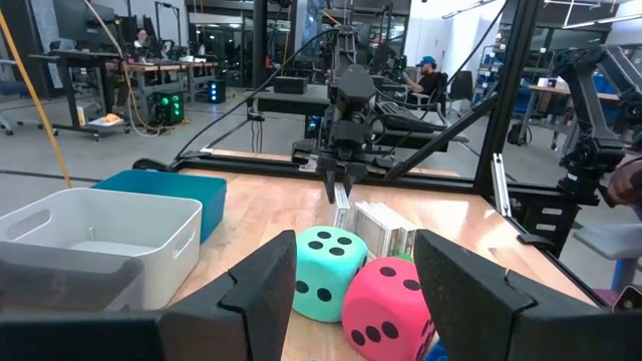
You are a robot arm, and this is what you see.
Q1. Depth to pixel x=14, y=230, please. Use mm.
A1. 357

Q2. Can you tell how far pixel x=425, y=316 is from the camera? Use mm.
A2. 284

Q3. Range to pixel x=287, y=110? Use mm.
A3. 1174

